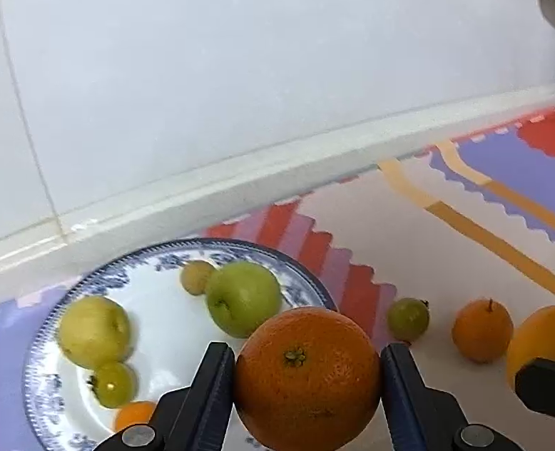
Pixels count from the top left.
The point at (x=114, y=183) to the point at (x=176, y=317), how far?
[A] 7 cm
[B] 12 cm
B
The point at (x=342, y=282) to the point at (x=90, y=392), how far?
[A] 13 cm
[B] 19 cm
B
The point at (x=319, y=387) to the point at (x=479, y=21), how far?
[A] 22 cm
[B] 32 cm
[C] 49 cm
C
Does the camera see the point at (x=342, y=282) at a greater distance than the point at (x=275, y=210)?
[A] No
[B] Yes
A
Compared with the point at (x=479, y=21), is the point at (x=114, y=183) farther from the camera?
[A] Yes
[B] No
B
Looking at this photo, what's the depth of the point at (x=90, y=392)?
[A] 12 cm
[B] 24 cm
B
